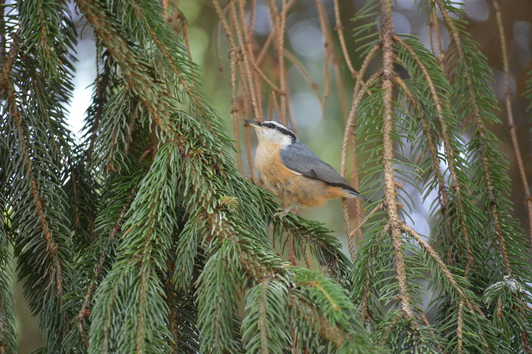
When you look at this photo, can you tell me which of the two, the bird or the spot at pixel 37,116, is positioned farther away from the camera that took it? Return JSON.
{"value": "bird"}
Check: the spot at pixel 511,230 nearer than 10 in to camera? Return JSON.
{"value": false}
Is the spot at pixel 304,177 out past 40 in from the camera? Return JSON.
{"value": false}
Give me the range from the camera to the spot at pixel 36,231. Report lengths in inches. Return JSON.
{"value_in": 13.5}
If I drew a straight line from the bird seen at 295,169 to the spot at pixel 304,177, how long would it be? Report lengths in inches. Return JSON.
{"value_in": 0.3}
Could you work out the distance between the spot at pixel 37,116 and the spot at pixel 511,230? Report lengths in inches. Return JSON.
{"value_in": 10.3}
